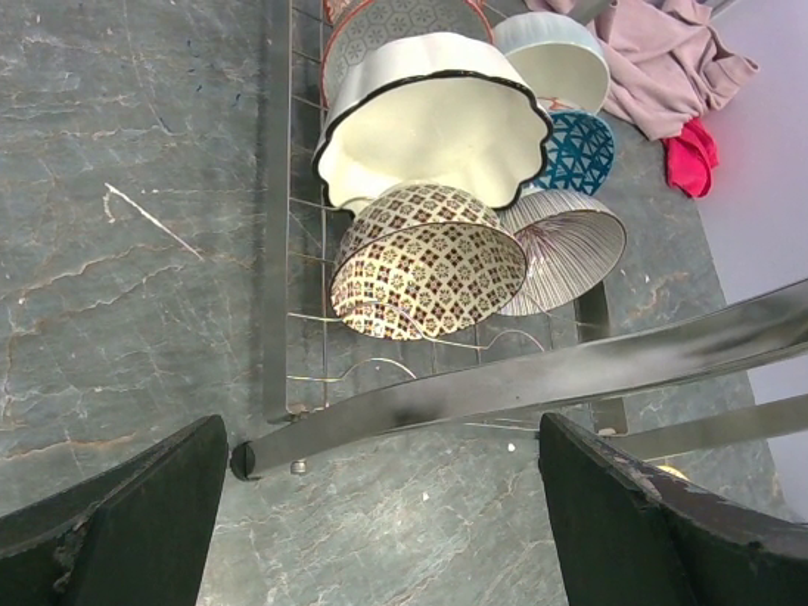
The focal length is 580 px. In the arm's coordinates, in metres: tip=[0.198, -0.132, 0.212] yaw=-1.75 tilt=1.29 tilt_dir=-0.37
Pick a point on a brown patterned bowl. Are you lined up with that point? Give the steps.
Brown patterned bowl: pixel (428, 261)
Going straight down, the gripper lands at: (172, 499)
Gap right in the image ≈ 0.118 m
Gap up in the image ≈ 0.144 m
Image right, in the arm's axes = (cos(yaw), sin(yaw)) = (cos(-1.75), sin(-1.75)) = (-0.178, -0.984)
Image up, in the arm's axes = (-sin(yaw), cos(yaw)) = (0.984, -0.178)
Move = gap right · image right + gap up · image up = 0.118 · (-0.178, -0.984) + 0.144 · (0.984, -0.178) = (0.121, -0.142) m
New position = tip + move = (0.198, -0.132) + (0.121, -0.142) = (0.319, -0.274) m
Length of the move = √(0.121² + (-0.142)²) = 0.187 m
Lined up (within 0.02 m)? 0.187 ≥ 0.02, so no
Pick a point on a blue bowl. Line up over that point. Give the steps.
Blue bowl: pixel (581, 151)
Going straight down, the gripper lands at: (172, 499)
Gap right in the image ≈ 0.223 m
Gap up in the image ≈ 0.244 m
Image right, in the arm's axes = (cos(yaw), sin(yaw)) = (cos(-1.75), sin(-1.75)) = (-0.178, -0.984)
Image up, in the arm's axes = (-sin(yaw), cos(yaw)) = (0.984, -0.178)
Move = gap right · image right + gap up · image up = 0.223 · (-0.178, -0.984) + 0.244 · (0.984, -0.178) = (0.200, -0.263) m
New position = tip + move = (0.198, -0.132) + (0.200, -0.263) = (0.398, -0.395) m
Length of the move = √(0.200² + (-0.263)²) = 0.330 m
Lined up before the move (within 0.02 m)? 0.330 ≥ 0.02, so no
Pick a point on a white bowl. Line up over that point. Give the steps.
White bowl: pixel (555, 52)
Going straight down, the gripper lands at: (172, 499)
Gap right in the image ≈ 0.194 m
Gap up in the image ≈ 0.311 m
Image right, in the arm's axes = (cos(yaw), sin(yaw)) = (cos(-1.75), sin(-1.75)) = (-0.178, -0.984)
Image up, in the arm's axes = (-sin(yaw), cos(yaw)) = (0.984, -0.178)
Move = gap right · image right + gap up · image up = 0.194 · (-0.178, -0.984) + 0.311 · (0.984, -0.178) = (0.271, -0.246) m
New position = tip + move = (0.198, -0.132) + (0.271, -0.246) = (0.469, -0.378) m
Length of the move = √(0.271² + (-0.246)²) = 0.366 m
Lined up before the move (within 0.02 m)? 0.366 ≥ 0.02, so no
